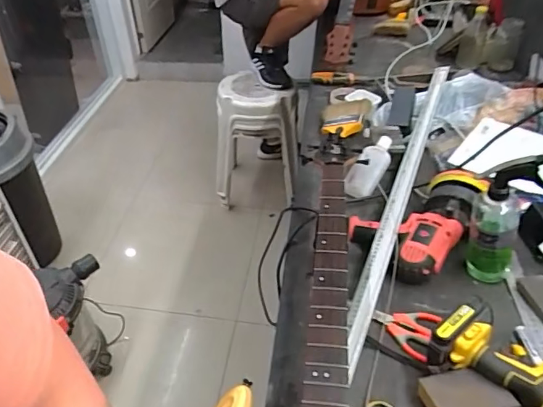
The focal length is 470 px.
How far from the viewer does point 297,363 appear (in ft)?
2.308

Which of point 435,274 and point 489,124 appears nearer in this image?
point 435,274

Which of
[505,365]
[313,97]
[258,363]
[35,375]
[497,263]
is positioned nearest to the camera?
[35,375]

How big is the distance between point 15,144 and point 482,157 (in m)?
1.432

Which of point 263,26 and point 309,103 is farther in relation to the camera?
point 263,26

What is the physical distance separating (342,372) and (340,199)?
0.319 meters

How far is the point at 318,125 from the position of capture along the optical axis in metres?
1.206

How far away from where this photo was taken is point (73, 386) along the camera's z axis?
0.318 metres

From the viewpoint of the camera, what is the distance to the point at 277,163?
236.5 centimetres

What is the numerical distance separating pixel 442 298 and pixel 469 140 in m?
0.365

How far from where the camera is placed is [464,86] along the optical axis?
3.791ft

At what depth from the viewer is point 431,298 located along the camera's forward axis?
796 millimetres

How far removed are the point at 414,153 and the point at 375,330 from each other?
434 mm

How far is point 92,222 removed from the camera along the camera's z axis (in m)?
1.953

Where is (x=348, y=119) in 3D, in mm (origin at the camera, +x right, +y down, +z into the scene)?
(184, -201, 1152)

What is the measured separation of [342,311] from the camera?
67.5 cm

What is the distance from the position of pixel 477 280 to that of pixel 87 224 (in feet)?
5.180

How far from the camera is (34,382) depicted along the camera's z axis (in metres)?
0.278

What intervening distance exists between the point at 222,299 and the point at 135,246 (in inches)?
17.88

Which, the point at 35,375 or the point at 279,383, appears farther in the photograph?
the point at 279,383

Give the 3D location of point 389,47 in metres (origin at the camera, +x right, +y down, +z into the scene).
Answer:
(0.394, -0.527, 1.621)

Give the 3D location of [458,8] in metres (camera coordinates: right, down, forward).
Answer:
(0.610, -0.638, 1.586)

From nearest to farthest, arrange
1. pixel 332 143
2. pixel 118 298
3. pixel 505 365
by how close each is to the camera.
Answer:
1. pixel 505 365
2. pixel 332 143
3. pixel 118 298
